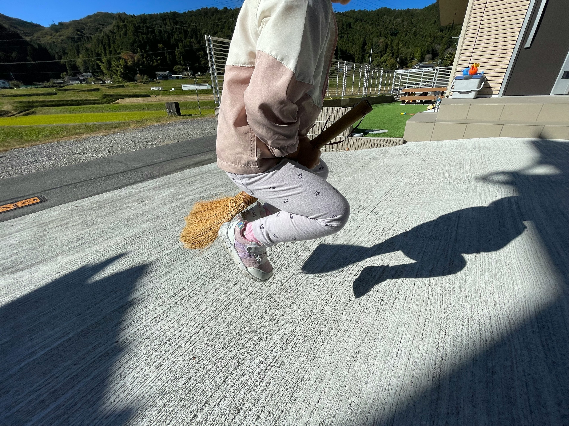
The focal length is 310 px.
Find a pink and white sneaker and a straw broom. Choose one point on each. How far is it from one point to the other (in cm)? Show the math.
Pink and white sneaker: pixel (246, 251), depth ~ 68.6 cm
Straw broom: pixel (234, 205), depth ~ 74.0 cm
Difference across the image ~ 11.0 cm
Depth difference = 74.0 - 68.6 = 5.4 cm
Distance = sqrt(difference across the image**2 + depth difference**2) = sqrt(11.0**2 + 5.4**2) = 12.3 cm
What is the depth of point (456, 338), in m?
0.593
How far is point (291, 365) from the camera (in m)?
0.576
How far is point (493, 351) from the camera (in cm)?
56.9
